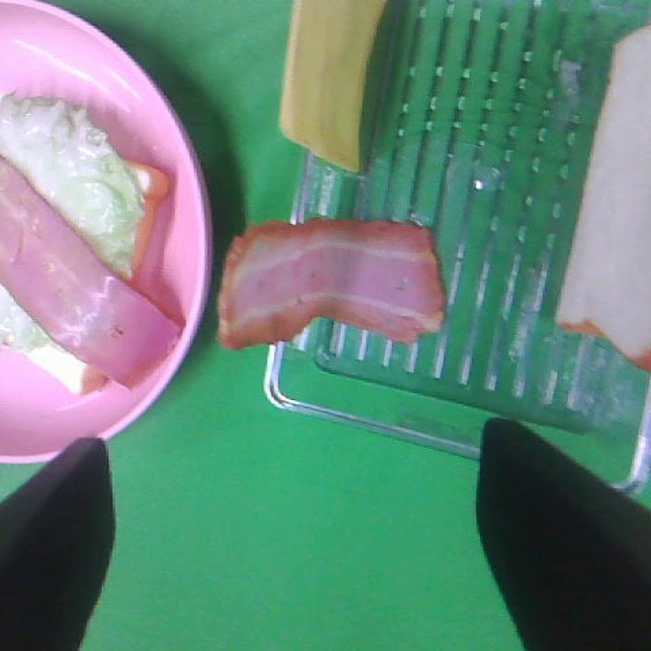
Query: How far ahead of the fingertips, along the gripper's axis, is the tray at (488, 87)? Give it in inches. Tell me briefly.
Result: Roughly 7.4 in.
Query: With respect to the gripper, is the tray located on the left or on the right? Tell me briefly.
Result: My answer: right.
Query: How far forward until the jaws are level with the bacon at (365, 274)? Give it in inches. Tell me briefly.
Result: 6.8 in forward.
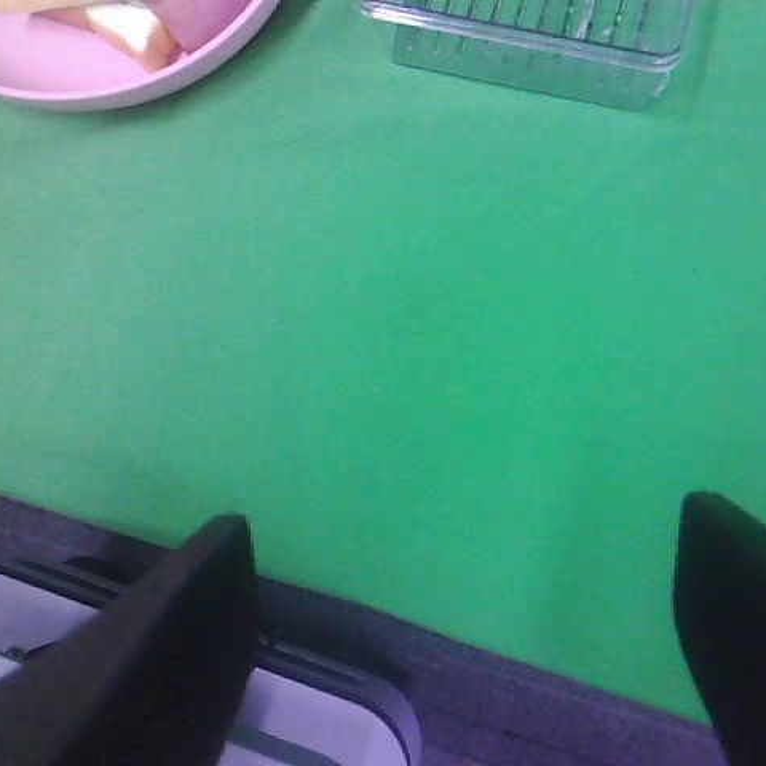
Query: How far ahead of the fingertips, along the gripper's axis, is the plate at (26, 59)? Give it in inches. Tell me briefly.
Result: Roughly 11.5 in.
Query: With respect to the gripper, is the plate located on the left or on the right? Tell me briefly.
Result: My answer: left.
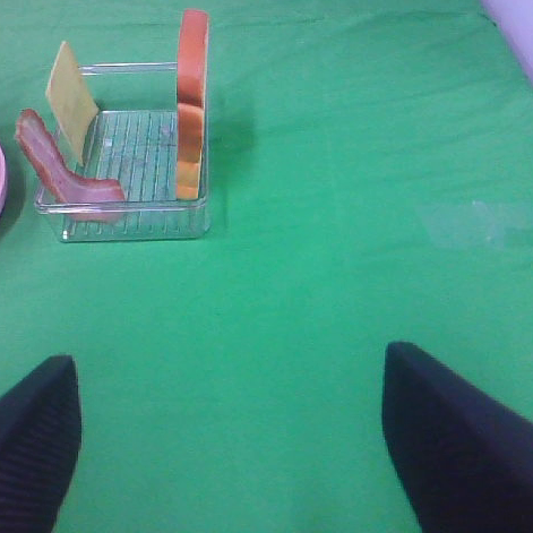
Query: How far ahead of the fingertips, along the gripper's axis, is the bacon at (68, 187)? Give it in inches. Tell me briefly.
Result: Roughly 14.5 in.
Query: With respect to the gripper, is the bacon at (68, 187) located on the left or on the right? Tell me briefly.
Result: My answer: left.
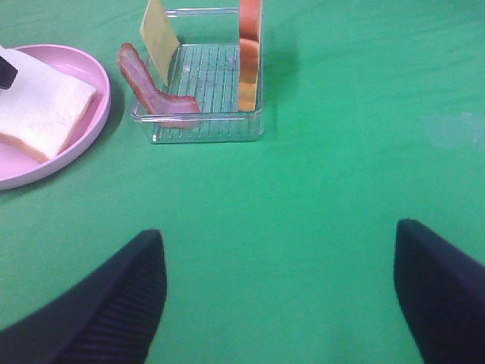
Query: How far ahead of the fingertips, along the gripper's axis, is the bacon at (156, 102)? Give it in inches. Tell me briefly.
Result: Roughly 14.4 in.
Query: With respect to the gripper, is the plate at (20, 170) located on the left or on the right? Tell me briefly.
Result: My answer: left.
